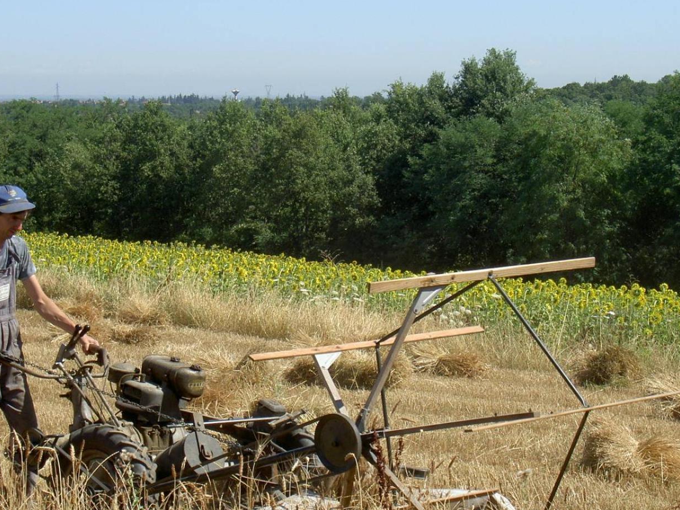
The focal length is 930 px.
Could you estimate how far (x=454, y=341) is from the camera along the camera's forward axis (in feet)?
34.1

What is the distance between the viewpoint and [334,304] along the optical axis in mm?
12106

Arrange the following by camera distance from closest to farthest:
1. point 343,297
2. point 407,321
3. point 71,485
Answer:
point 407,321 < point 71,485 < point 343,297

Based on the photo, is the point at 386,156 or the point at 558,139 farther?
the point at 386,156

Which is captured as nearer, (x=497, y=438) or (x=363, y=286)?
(x=497, y=438)

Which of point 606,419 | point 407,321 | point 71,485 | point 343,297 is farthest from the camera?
point 343,297

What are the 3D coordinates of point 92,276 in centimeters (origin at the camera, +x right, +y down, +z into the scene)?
(-404, 34, 1506)

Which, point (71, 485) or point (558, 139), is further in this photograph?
point (558, 139)

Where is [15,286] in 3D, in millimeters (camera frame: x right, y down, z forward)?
(-1793, 174, 5077)

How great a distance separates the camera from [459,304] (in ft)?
38.9

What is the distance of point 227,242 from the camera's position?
5511cm

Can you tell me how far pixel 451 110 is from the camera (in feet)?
186

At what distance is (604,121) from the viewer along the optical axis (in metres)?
44.7

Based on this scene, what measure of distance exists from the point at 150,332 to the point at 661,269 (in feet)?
112

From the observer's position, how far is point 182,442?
4614mm

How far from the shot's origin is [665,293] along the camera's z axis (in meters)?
12.3

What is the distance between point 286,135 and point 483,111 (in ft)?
37.6

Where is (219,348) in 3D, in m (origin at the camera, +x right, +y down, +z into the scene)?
(-1.34, 1.04, 10.31)

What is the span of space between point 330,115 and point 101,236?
1752 cm

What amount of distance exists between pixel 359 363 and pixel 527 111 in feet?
131

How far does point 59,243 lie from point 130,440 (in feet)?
60.4

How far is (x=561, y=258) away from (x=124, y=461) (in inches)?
1645

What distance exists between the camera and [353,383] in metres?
9.14
